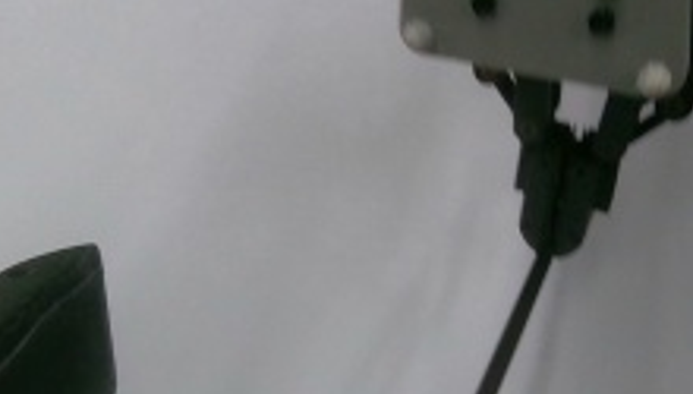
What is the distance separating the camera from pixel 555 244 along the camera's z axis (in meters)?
0.224

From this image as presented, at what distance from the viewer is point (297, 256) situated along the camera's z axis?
0.991ft

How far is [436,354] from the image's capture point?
270 mm

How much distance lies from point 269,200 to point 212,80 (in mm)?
94

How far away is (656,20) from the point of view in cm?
11.3

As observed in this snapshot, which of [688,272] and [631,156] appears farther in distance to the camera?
[631,156]

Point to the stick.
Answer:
(496, 379)

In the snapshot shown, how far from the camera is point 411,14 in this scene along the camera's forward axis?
0.133 m

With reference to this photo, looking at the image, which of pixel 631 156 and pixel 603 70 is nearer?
pixel 603 70

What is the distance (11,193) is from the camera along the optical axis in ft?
1.086

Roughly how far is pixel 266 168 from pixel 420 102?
0.090m

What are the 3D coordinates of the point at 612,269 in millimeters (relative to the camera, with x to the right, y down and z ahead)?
(116, 32, 293)

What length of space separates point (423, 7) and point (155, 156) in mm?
240

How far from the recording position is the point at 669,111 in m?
0.188

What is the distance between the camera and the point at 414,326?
27.9 centimetres

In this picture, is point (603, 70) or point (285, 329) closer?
point (603, 70)

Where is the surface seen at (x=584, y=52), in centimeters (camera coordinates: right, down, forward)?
(4.2, -2.6, 12.1)

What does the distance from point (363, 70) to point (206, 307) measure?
0.163 m
